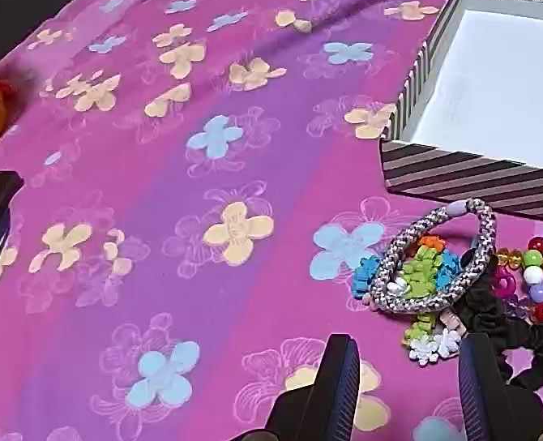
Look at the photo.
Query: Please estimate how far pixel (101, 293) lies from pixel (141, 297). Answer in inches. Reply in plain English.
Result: distance from pixel (101, 293) to pixel (141, 297) is roughly 1.1 inches
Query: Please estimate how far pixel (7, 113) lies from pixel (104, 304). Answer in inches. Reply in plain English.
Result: distance from pixel (7, 113) to pixel (104, 304) is roughly 11.9 inches
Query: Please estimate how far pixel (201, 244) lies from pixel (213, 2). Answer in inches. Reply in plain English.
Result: distance from pixel (201, 244) to pixel (213, 2) is roughly 13.0 inches
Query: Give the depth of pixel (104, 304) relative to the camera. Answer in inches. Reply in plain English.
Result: The photo places pixel (104, 304) at a depth of 10.6 inches.
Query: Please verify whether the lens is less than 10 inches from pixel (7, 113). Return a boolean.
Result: false
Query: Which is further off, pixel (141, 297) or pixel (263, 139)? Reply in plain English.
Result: For pixel (141, 297) versus pixel (263, 139), the deeper object is pixel (263, 139).
